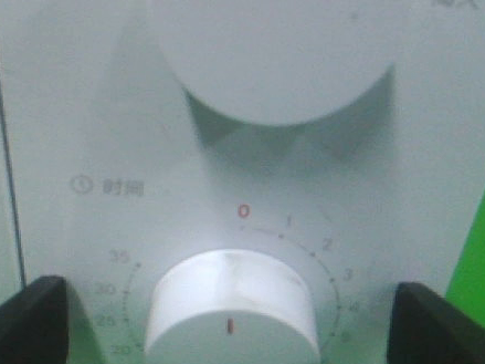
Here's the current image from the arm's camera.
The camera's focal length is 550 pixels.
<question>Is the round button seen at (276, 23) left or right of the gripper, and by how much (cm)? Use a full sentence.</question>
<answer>Lining my fingers up with the round button seen at (276, 23) takes a sideways move of 0.5 cm to the right.</answer>
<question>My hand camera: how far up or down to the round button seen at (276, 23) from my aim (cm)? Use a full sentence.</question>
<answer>To line the gripper up with the round button seen at (276, 23) in its own frame, it must move 6.4 cm up.</answer>
